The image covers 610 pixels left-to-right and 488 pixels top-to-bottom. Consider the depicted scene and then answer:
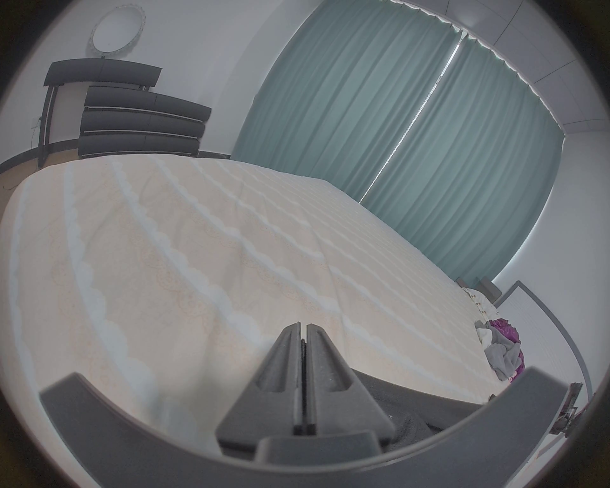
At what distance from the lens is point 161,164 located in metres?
0.21

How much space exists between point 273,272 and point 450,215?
5.374 feet

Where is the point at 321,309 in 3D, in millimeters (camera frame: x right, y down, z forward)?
(19, 69, 166)

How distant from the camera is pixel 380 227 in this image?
770 mm

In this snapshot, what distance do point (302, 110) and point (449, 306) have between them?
1.96 metres

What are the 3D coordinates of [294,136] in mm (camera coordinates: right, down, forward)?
(-101, -1137, 1554)

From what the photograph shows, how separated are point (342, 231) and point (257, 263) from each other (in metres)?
0.28

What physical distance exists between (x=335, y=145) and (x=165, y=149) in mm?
1630

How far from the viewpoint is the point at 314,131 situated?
4.790ft

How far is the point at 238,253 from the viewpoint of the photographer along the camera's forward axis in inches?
6.68

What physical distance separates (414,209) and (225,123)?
2.16 m

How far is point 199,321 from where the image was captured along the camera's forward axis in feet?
0.32

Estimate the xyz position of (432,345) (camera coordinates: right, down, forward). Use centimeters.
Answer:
(22.6, 17.8, 21.4)

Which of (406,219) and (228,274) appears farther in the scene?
(406,219)

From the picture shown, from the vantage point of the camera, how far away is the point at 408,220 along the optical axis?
128.1 cm

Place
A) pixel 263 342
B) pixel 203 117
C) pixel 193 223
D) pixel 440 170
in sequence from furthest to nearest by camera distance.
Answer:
pixel 203 117 > pixel 440 170 > pixel 193 223 > pixel 263 342

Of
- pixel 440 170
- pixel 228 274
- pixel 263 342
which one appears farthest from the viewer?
pixel 440 170

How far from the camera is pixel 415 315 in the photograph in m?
0.26

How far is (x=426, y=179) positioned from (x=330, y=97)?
1.21 metres

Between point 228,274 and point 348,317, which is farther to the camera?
point 348,317

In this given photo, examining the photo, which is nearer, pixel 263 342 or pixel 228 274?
pixel 263 342

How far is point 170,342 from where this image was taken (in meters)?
0.07

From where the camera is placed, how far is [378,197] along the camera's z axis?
1.36m
